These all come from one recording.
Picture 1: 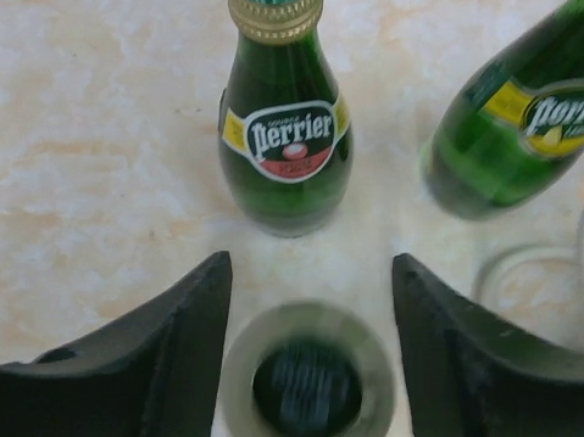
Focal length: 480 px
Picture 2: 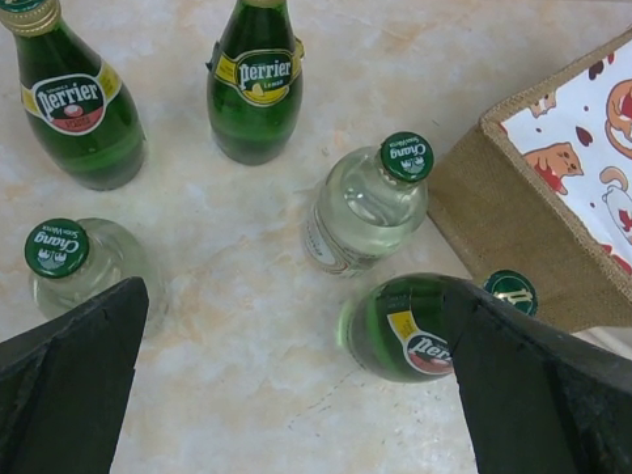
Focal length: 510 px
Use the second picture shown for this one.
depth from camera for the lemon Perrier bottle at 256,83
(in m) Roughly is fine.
0.31
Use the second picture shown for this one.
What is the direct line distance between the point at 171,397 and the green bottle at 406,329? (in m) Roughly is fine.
0.18
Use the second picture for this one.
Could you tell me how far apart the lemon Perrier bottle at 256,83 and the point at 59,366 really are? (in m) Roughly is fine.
0.24
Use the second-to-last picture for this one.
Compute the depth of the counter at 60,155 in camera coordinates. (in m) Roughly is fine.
0.32
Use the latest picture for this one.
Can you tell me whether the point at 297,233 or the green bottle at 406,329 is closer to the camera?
green bottle at 406,329
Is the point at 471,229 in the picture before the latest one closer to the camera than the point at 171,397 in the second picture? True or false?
True.
